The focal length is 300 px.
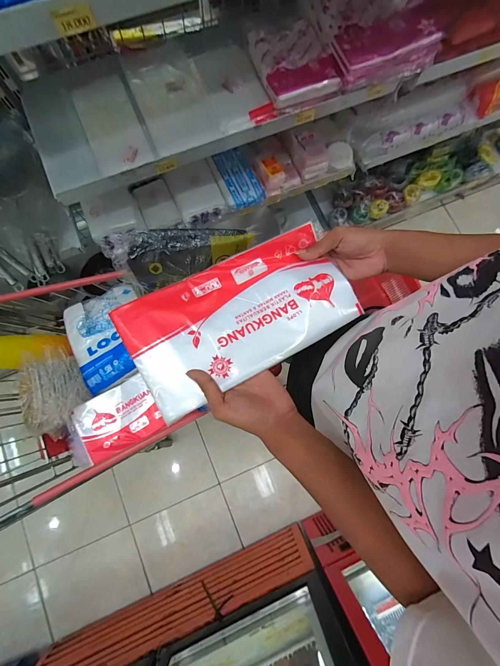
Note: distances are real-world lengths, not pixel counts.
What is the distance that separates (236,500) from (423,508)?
3.915 ft

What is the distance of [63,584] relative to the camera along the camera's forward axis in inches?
46.02

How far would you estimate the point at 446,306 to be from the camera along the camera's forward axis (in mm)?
279

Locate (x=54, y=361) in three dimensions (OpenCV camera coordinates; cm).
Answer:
(-38.3, 5.6, 58.2)

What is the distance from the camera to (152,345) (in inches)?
14.42

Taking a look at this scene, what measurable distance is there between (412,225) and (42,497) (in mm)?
1778

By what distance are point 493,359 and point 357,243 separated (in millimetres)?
229

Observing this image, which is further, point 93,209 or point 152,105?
point 93,209

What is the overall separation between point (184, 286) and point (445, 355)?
0.30m

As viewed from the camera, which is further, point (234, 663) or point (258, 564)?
point (258, 564)

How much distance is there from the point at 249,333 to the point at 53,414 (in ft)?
1.36

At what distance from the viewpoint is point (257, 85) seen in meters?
0.69

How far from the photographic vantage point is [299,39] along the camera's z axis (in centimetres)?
67.8

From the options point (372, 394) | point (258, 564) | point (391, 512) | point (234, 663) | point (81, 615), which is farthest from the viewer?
point (81, 615)

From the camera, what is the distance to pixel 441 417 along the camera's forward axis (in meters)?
0.24

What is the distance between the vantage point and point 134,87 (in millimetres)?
716

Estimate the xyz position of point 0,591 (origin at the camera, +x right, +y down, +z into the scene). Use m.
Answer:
(-0.994, 1.032, 1.186)

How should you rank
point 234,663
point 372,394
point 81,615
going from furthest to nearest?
point 81,615 > point 234,663 > point 372,394

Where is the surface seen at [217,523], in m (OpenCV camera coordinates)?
(-0.134, 0.789, 1.229)

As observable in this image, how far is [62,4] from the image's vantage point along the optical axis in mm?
383

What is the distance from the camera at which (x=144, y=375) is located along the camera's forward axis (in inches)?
14.25

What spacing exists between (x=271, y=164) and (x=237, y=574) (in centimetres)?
137.3

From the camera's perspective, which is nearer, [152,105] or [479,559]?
[479,559]
